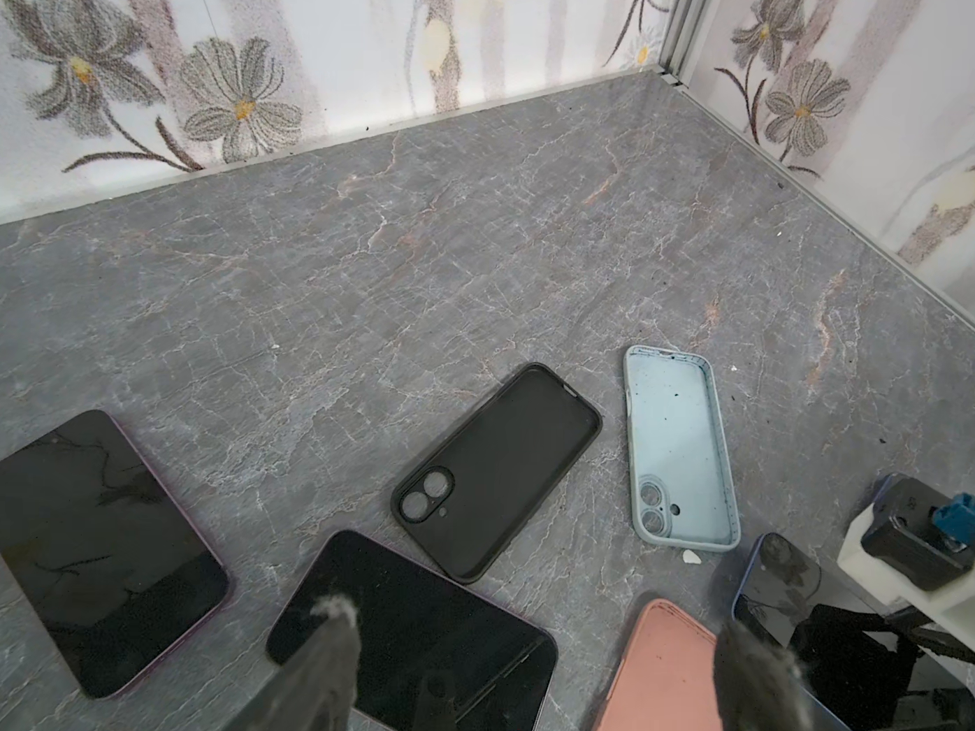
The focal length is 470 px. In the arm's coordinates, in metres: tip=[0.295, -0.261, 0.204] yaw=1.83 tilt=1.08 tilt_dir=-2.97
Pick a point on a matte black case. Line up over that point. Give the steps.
Matte black case: at (508, 455)
Where the gripper would land: (470, 690)
Offset right in the picture ~ 0.018 m
Offset up in the picture ~ 0.131 m
Picture right, in the arm's axes = (cos(yaw), sin(yaw)) = (cos(1.83), sin(1.83)) = (-0.256, 0.967)
Picture up, in the arm's axes = (-sin(yaw), cos(yaw)) = (-0.967, -0.256)
Move = offset right * picture right + offset up * picture up = 0.018 * (-0.256, 0.967) + 0.131 * (-0.967, -0.256) = (-0.131, -0.016) m
Target = tip + move = (0.295, -0.261) + (-0.131, -0.016) = (0.164, -0.277) m
Length of the move = sqrt((-0.131)**2 + (-0.016)**2) = 0.132 m
Lined up already (within 0.02 m)? 0.132 >= 0.02, so no
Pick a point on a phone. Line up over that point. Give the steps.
Phone: at (121, 577)
Where the gripper would land: (470, 690)
Offset right in the picture ~ -0.187 m
Offset up in the picture ~ 0.048 m
Picture right, in the arm's axes = (cos(yaw), sin(yaw)) = (cos(1.83), sin(1.83)) = (-0.256, 0.967)
Picture up, in the arm's axes = (-sin(yaw), cos(yaw)) = (-0.967, -0.256)
Move = offset right * picture right + offset up * picture up = -0.187 * (-0.256, 0.967) + 0.048 * (-0.967, -0.256) = (0.001, -0.193) m
Target = tip + move = (0.295, -0.261) + (0.001, -0.193) = (0.296, -0.454) m
Length of the move = sqrt(0.001**2 + (-0.193)**2) = 0.193 m
Lined up already (within 0.02 m)? 0.193 >= 0.02, so no
